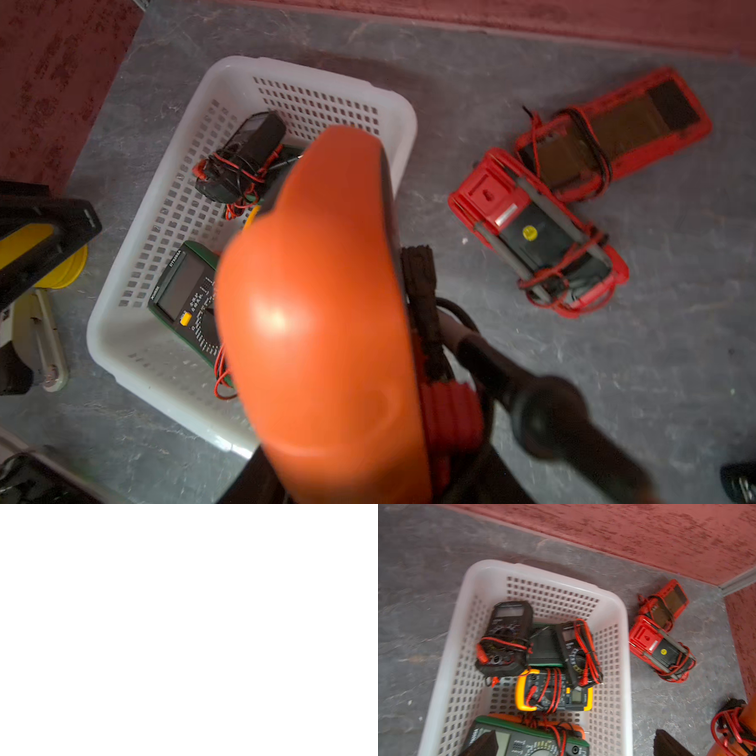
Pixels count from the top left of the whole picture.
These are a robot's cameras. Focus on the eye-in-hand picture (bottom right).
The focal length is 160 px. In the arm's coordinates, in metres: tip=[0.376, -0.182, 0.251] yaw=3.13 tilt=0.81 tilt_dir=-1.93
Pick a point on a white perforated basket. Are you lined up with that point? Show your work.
White perforated basket: at (519, 568)
Where the gripper would land if it went straight down: (534, 711)
Error right in the picture ~ -0.044 m
Error up in the picture ~ 0.203 m
Picture right, in the arm's axes = (cos(yaw), sin(yaw)) = (cos(3.13), sin(3.13)) = (-1.000, 0.012)
Picture up, in the arm's axes = (-sin(yaw), cos(yaw)) = (-0.012, -1.000)
Move = error right * picture right + error up * picture up = -0.044 * (-1.000, 0.012) + 0.203 * (-0.012, -1.000) = (0.042, -0.204) m
Goal = tip + move = (0.376, -0.182) + (0.042, -0.204) = (0.418, -0.386) m
Length of the move = sqrt(0.042**2 + (-0.204)**2) = 0.208 m
Lined up (within 0.02 m)? 0.208 >= 0.02, so no
